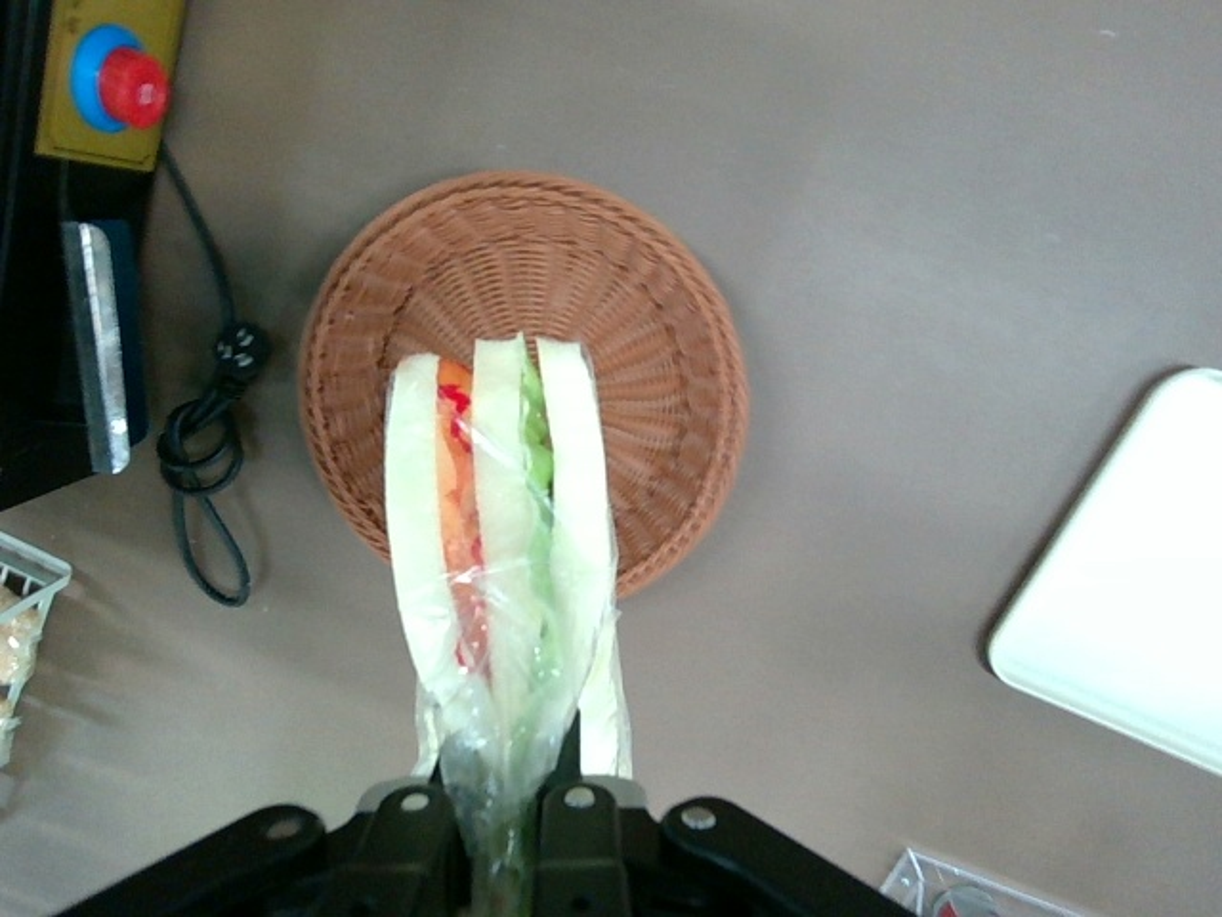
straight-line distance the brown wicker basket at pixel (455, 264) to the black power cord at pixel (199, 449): 24.7 cm
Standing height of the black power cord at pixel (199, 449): 3.0 cm
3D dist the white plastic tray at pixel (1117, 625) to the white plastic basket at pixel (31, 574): 83.9 cm
